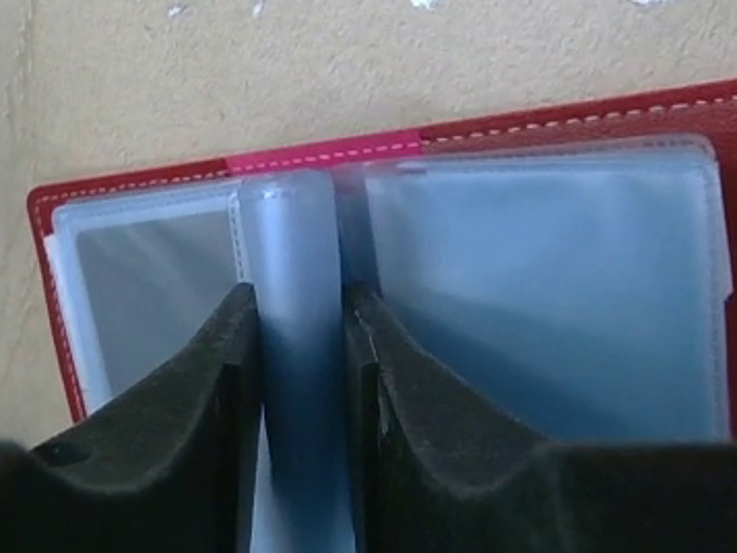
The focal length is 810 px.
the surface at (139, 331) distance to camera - 17.0 cm
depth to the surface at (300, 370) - 13.3 cm
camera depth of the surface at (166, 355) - 16.9 cm
